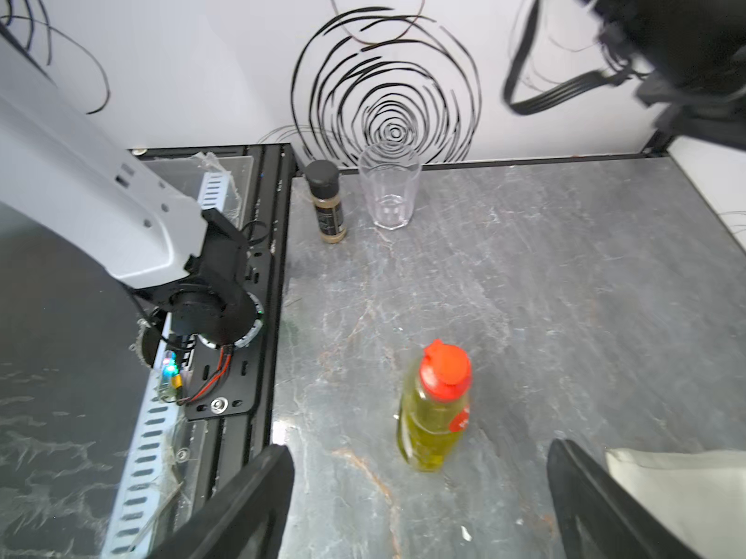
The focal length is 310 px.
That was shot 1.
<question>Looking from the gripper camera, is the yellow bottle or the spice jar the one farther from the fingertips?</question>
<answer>spice jar</answer>
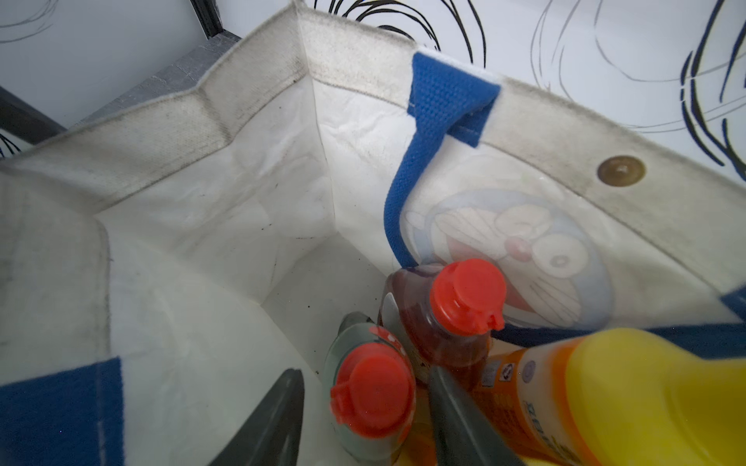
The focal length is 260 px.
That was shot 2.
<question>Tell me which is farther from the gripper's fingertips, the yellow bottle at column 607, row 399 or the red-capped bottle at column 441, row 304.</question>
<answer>yellow bottle</answer>
